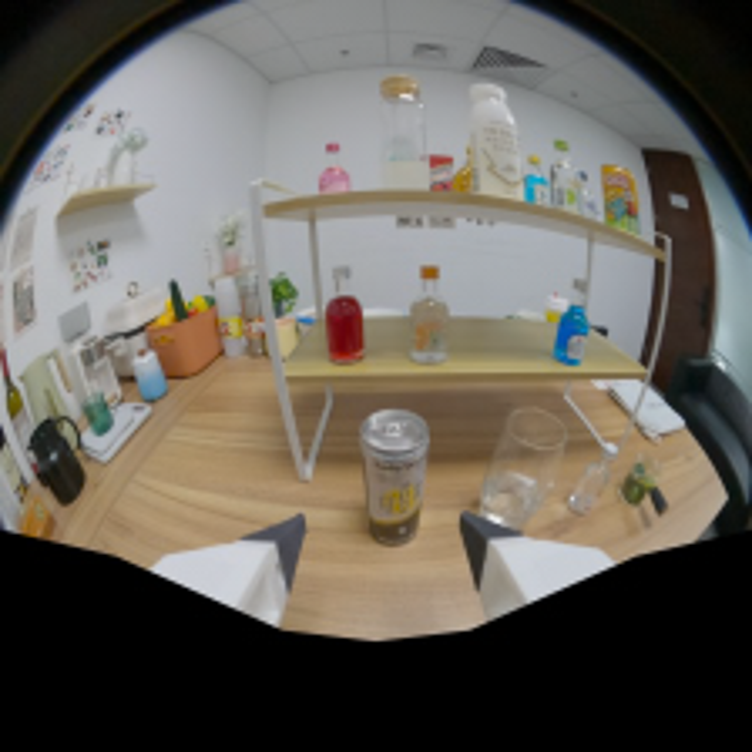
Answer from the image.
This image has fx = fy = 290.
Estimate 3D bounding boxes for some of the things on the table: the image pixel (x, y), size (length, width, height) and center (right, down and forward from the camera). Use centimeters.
1. silver beverage can: [394, 444]; [5.2, 5.1, 14.5]; [1.5, 10.9, 25.8] cm
2. clear drinking glass: [518, 481]; [7.0, 6.5, 13.5]; [14.6, 10.8, 26.0] cm

